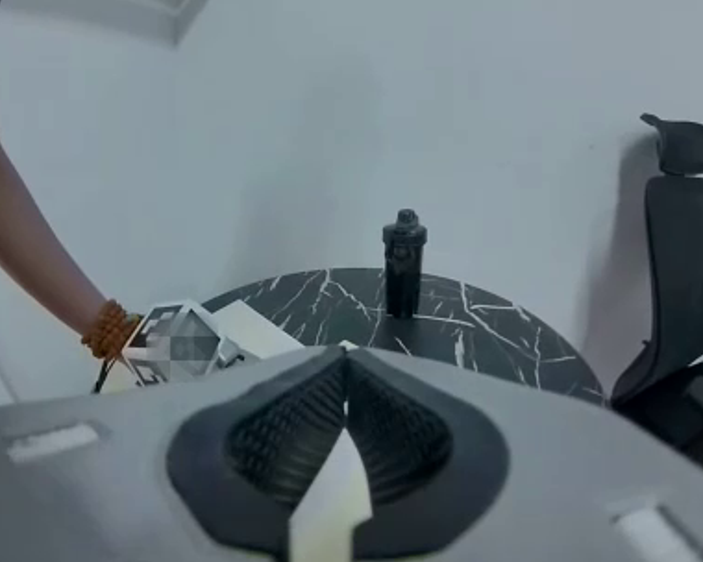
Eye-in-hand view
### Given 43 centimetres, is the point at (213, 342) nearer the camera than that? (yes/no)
yes

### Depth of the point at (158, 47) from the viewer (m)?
0.727 metres

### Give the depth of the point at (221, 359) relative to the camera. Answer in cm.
28.7 centimetres

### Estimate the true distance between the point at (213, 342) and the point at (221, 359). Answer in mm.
21 millimetres

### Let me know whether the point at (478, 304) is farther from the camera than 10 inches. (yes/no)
yes

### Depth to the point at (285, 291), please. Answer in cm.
72.4 centimetres

